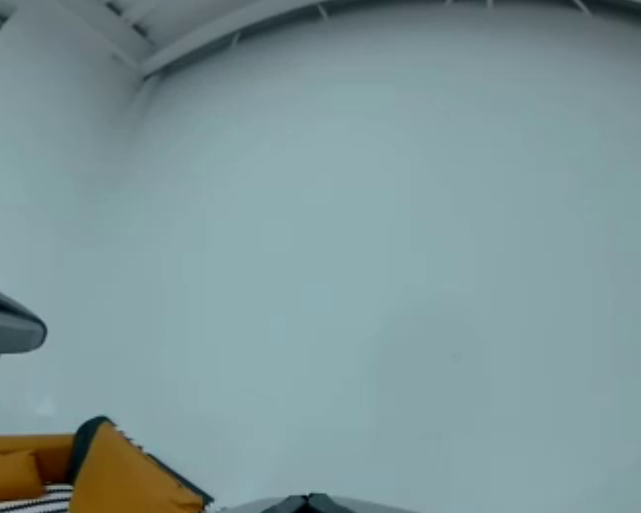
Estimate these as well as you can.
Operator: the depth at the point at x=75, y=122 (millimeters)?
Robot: 1561
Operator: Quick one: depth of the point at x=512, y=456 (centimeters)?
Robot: 43.1
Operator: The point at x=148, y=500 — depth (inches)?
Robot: 19.8
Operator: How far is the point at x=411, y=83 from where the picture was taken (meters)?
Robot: 0.919
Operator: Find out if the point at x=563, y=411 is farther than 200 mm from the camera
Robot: Yep.
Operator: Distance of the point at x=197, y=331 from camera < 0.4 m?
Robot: Nope.
